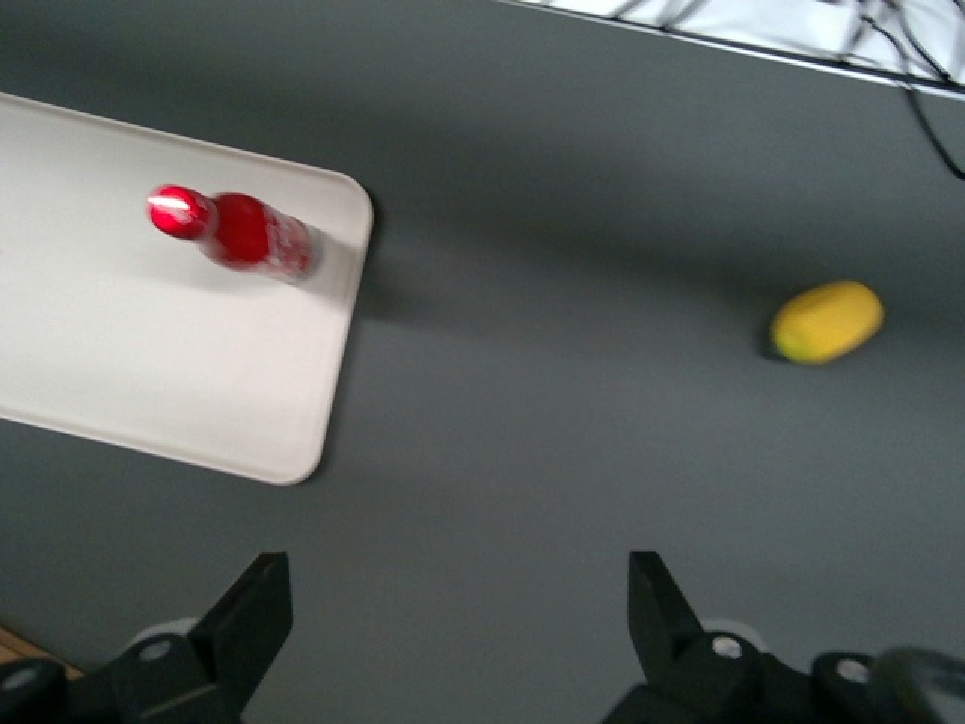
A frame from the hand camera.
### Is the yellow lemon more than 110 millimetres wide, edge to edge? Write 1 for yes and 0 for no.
0

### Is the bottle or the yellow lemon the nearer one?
The bottle.

